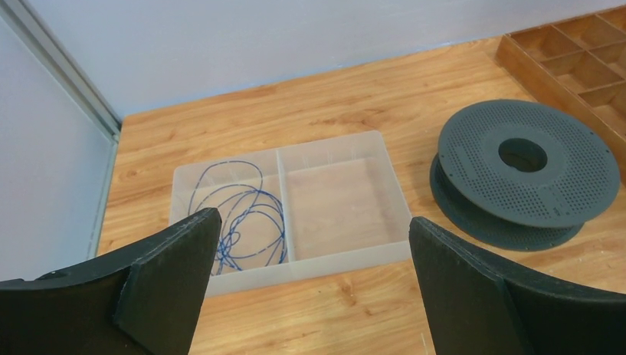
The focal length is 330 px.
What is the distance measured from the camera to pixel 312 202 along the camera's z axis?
46.7 cm

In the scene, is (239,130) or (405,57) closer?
(239,130)

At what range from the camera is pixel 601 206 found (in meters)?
0.347

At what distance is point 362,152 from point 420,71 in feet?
0.781

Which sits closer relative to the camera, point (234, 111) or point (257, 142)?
point (257, 142)

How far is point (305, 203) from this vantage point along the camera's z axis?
1.532 ft

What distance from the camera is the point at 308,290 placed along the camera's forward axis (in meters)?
0.396

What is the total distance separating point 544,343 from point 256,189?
0.447m

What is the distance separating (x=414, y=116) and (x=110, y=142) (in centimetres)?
54.6

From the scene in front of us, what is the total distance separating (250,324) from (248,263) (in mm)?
75

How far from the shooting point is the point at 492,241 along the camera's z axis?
398 mm

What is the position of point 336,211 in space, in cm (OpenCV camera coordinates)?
(3.2, 4.6, 45.5)

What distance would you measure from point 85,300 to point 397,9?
0.634 meters

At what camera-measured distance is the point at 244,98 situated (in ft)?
2.033

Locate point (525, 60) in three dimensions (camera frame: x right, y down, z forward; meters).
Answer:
(0.354, -0.194, 0.544)

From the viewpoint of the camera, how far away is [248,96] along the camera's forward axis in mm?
620

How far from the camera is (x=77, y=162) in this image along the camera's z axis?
522 mm

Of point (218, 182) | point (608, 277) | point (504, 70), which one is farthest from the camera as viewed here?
point (504, 70)

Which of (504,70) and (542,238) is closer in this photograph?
(542,238)

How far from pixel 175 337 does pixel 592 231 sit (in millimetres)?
487

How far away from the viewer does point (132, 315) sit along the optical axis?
81 mm

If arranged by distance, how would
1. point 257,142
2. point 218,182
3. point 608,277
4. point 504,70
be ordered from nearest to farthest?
point 608,277
point 218,182
point 257,142
point 504,70

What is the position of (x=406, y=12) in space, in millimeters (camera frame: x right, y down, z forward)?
(166, -292, 584)
